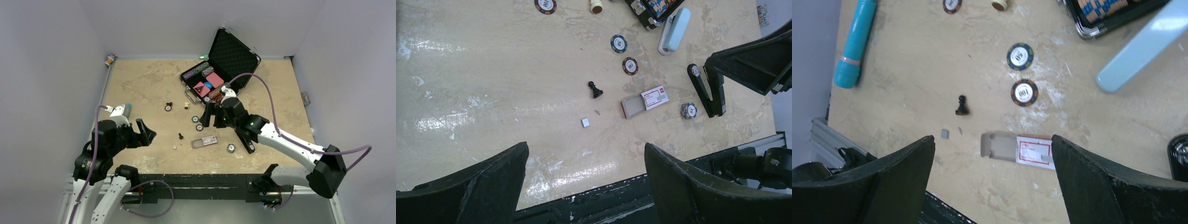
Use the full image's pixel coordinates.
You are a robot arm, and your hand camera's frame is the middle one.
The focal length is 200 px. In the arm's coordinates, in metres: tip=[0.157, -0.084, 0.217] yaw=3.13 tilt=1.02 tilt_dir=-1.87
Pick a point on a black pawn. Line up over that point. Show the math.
Black pawn: pixel (596, 89)
Spot straight below the gripper: (538, 141)
Gap right in the picture ≈ 0.100 m
Gap up in the picture ≈ 0.096 m
Picture right, in the arm's axes = (cos(yaw), sin(yaw)) = (cos(3.13), sin(3.13)) = (-1.000, 0.012)
Picture up, in the arm's axes = (-sin(yaw), cos(yaw)) = (-0.012, -1.000)
Move = gap right × picture right + gap up × picture up = 0.100 × (-1.000, 0.012) + 0.096 × (-0.012, -1.000) = (-0.101, -0.095) m
Target = tip + move = (0.157, -0.084) + (-0.101, -0.095) = (0.056, -0.179) m
Length of the move = √((-0.101)² + (-0.095)²) = 0.139 m
Already lined up (within 0.02 m)? 0.139 ≥ 0.02, so no
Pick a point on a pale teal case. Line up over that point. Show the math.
Pale teal case: pixel (675, 30)
Spot straight below the gripper: (538, 141)
Gap right in the picture ≈ 0.276 m
Gap up in the picture ≈ 0.242 m
Picture right, in the arm's axes = (cos(yaw), sin(yaw)) = (cos(3.13), sin(3.13)) = (-1.000, 0.012)
Picture up, in the arm's axes = (-sin(yaw), cos(yaw)) = (-0.012, -1.000)
Move = gap right × picture right + gap up × picture up = 0.276 × (-1.000, 0.012) + 0.242 × (-0.012, -1.000) = (-0.279, -0.239) m
Target = tip + move = (0.157, -0.084) + (-0.279, -0.239) = (-0.122, -0.323) m
Length of the move = √((-0.279)² + (-0.239)²) = 0.367 m
Already lined up (within 0.02 m)? 0.367 ≥ 0.02, so no
